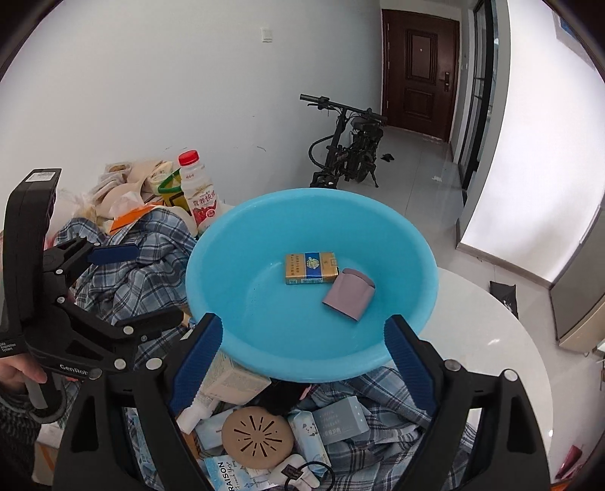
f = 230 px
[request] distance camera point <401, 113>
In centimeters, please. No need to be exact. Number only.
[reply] 304
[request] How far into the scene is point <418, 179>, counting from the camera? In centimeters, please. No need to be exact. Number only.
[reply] 207
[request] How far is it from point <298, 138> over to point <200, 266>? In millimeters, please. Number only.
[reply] 1478
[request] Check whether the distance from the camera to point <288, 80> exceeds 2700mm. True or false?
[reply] false
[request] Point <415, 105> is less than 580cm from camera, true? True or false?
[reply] true
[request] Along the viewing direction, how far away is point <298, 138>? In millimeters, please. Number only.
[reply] 1487
